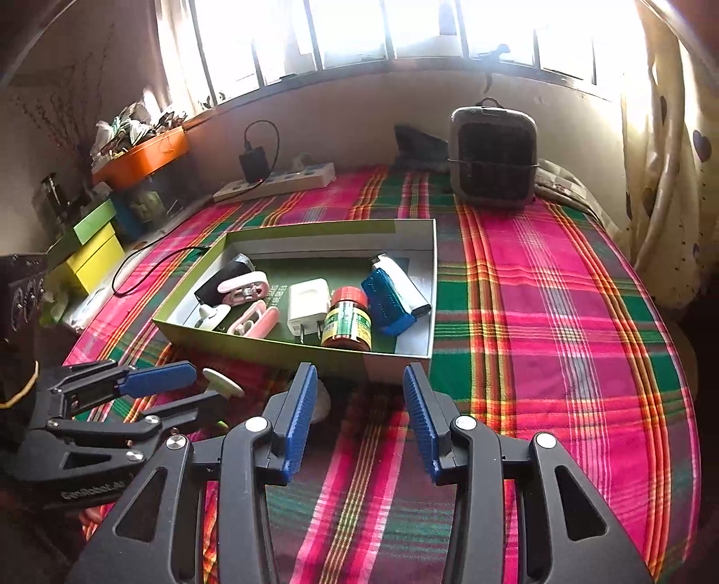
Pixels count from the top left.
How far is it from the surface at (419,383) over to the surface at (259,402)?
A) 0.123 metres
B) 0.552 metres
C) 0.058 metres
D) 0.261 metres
A
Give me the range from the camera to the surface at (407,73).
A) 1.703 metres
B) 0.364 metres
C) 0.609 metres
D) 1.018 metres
B
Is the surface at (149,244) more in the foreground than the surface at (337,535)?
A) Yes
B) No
B
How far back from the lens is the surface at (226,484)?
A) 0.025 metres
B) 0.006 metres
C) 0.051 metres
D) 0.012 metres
C
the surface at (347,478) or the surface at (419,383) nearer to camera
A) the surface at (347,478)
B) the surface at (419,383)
B
